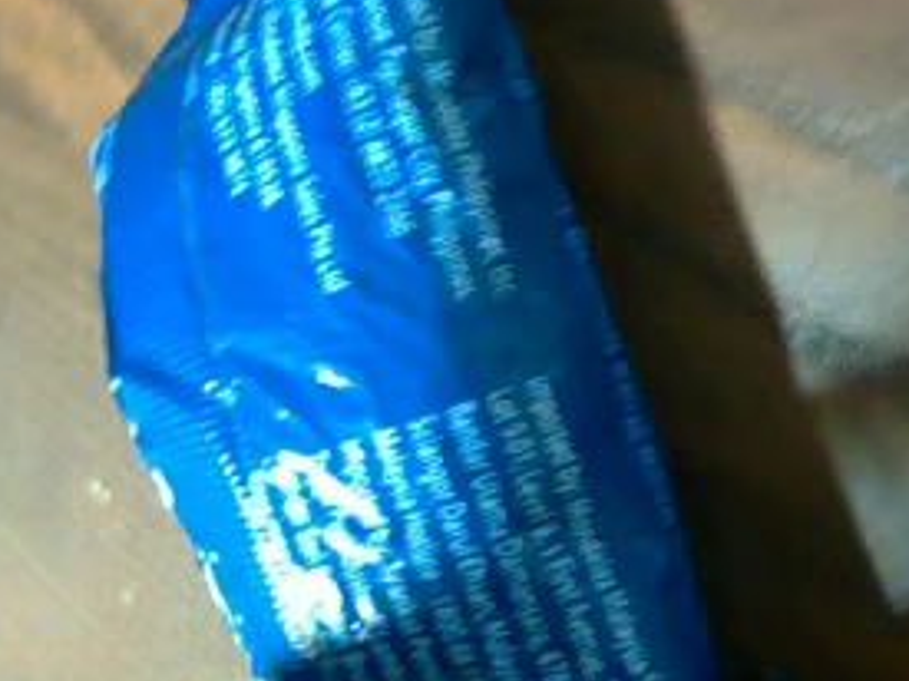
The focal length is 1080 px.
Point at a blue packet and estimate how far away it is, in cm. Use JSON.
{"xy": [375, 385], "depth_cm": 7.9}
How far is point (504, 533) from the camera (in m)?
0.08
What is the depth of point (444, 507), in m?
0.08
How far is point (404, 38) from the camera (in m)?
0.08
